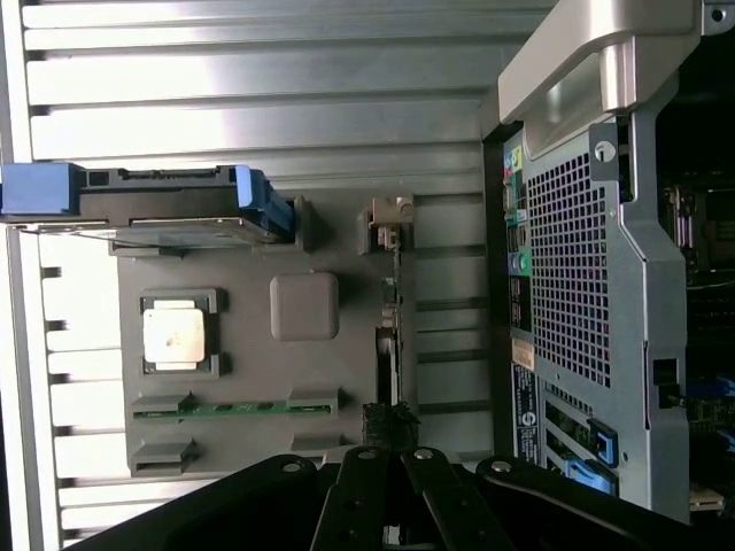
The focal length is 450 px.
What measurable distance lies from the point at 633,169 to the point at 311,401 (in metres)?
0.236

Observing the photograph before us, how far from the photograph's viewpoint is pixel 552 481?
0.096 metres

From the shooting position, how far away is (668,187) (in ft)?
1.073

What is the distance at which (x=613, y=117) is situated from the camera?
0.190m

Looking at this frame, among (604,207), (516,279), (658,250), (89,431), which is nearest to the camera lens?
(658,250)

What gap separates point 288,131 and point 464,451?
0.910 ft

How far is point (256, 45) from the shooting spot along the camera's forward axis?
1.100 ft

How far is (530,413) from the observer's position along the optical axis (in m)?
0.332

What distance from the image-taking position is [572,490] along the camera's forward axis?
0.092 meters

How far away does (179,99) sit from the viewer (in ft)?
1.098

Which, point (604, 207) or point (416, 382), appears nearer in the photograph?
point (604, 207)

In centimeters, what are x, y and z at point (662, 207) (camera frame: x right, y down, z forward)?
(21.6, -5.4, 32.8)

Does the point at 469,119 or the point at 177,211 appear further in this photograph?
the point at 469,119

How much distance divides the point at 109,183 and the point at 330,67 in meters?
0.212

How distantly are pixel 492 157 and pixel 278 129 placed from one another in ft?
0.521

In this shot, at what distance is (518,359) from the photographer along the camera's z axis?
0.318 metres

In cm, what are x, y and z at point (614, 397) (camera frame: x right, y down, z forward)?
(11.1, 5.2, 20.1)

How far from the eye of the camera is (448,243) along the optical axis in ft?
1.128

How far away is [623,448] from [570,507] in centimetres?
13.5

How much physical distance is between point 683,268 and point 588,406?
0.088 m

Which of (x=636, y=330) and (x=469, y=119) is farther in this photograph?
(x=469, y=119)

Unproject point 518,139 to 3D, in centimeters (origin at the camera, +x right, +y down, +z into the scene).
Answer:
(10.1, -9.4, 29.8)

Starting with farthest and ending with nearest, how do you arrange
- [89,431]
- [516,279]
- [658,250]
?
[89,431], [516,279], [658,250]
